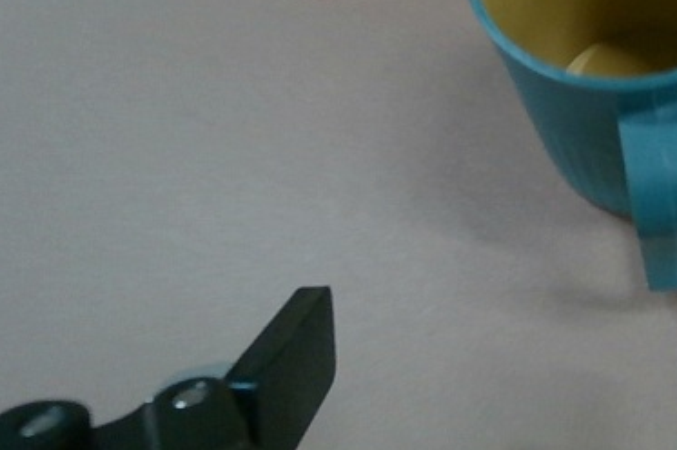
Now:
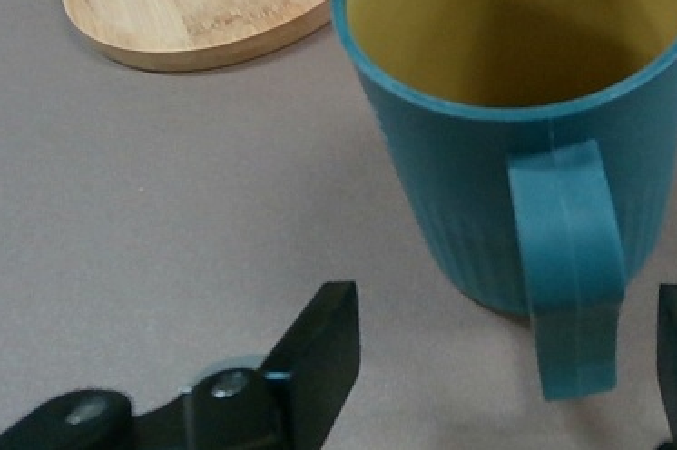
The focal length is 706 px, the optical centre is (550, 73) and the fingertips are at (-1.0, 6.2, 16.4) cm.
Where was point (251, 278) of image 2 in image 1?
[404, 177]
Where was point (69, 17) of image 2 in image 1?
out of view
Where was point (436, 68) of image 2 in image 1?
[552, 7]
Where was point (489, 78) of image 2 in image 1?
[600, 10]
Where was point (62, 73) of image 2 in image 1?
out of view
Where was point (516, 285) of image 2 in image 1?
[625, 197]
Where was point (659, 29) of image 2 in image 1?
out of view
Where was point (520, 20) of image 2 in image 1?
out of view
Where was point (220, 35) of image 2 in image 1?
out of view
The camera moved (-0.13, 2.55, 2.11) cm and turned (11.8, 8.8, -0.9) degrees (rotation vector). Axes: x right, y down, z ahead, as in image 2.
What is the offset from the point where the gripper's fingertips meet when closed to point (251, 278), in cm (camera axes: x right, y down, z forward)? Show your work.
In image 1: (404, 177)
Lens distortion: small
With the camera's turn undone = (404, 177) rotated by (-11.8, -8.8, 0.9) degrees = (271, 338)
Disparity in y = 338 - 278 = 60 px
Pixels from centre = 338 - 73 = 265 px
Depth = (focal length * move down - pixels from centre * move ahead) / disparity = (706 * 2.55 - 265 * 2.11) / 60 = (1800.3 - 559.15) / 60 = 1241.15 / 60 = 20.7 cm
Right of the camera = (x - centre x) * depth / focal length = (251 - 550) * 20.7 / 706 = -8.8 cm
Down from the camera = (y - centre y) * depth / focal length = (278 - 73) * 20.7 / 706 = 6.0 cm
From the fingertips = (right, down, depth) - fingertips = (-8.8, 6.0, 20.7) - (-1.0, 6.2, 16.4) = (-7.8, -0.2, 4.3) cm
Would the fingertips close on that exact spot? no
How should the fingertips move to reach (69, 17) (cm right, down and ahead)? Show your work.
In image 1: out of view, so can't triangulate
Depth ~ 28.5 cm
Right of the camera ~ -19.6 cm
Down from the camera ~ -2.3 cm
From the fingertips = (right, down, depth) - fingertips = (-19.6, -2.3, 28.5) - (-1.0, 6.2, 16.4) = (-18.6, -8.5, 12.1) cm
Would the fingertips close on that exact spot? no
